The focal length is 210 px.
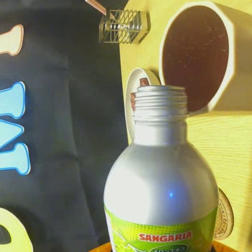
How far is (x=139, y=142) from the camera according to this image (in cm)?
10.2

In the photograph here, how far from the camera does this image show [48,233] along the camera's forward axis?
631 mm

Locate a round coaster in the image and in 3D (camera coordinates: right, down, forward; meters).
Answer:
[223,214], at (0.131, 0.136, 0.243)

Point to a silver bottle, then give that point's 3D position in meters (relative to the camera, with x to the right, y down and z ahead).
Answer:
[161, 191], at (0.015, 0.032, 0.085)

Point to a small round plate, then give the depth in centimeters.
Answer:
(133, 82), 52.6 centimeters

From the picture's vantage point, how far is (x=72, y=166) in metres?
0.70

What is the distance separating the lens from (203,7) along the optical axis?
11.2 cm

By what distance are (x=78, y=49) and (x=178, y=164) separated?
82.3cm

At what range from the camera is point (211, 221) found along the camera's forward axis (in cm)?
9.0

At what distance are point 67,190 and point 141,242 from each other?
2.144 feet

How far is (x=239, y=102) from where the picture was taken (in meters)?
0.12

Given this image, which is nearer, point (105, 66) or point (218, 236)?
point (218, 236)

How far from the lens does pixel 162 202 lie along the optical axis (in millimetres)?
83

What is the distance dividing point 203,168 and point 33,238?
0.78m

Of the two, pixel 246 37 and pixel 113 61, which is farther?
pixel 113 61

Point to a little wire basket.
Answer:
[124,26]

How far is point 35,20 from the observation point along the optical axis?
2.571 feet

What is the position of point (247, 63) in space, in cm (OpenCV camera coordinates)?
(6.2, -4.2, 9.6)

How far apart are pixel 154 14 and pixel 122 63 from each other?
0.31 meters

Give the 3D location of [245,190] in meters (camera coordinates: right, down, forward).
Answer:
(0.139, 0.083, 0.208)

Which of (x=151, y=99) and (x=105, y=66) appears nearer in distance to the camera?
(x=151, y=99)
